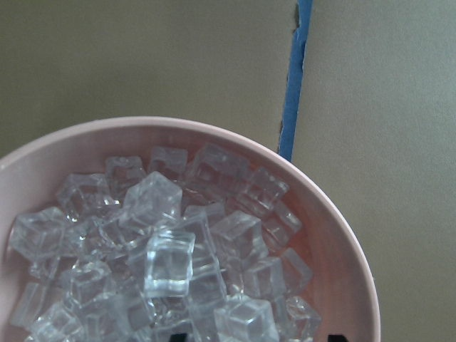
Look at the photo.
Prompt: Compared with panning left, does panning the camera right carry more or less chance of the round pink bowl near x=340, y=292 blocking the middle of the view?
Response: more

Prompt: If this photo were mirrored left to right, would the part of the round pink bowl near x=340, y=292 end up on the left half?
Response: yes

